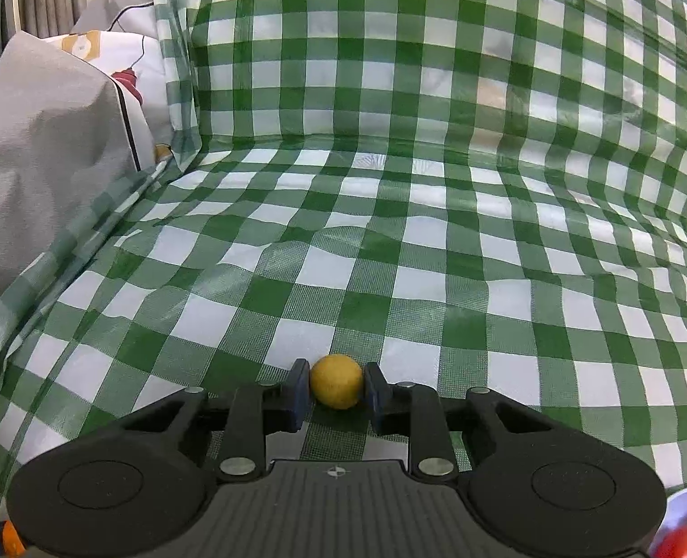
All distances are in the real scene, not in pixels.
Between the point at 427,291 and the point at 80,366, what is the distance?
0.738 ft

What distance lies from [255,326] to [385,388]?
10.4 cm

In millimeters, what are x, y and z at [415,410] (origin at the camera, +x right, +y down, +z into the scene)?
(19, 34, 82)

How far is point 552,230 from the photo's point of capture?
0.259 m

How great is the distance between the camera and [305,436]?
0.486 ft

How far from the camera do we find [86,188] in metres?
0.239

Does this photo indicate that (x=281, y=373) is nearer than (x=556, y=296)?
Yes

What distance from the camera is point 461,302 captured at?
7.96 inches

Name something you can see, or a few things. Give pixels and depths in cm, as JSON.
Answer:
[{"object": "small yellow fruit", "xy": [336, 381], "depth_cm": 13.2}]

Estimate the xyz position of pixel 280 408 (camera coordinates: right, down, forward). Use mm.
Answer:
(-18, 37, 91)

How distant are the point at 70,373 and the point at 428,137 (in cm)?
38.2

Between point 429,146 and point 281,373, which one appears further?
point 429,146

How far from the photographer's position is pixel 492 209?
0.276 meters

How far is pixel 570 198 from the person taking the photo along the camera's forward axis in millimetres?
296

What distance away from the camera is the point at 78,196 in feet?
0.752

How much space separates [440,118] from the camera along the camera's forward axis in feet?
1.053

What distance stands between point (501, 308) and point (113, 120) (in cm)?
37.1

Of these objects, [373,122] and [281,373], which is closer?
[281,373]
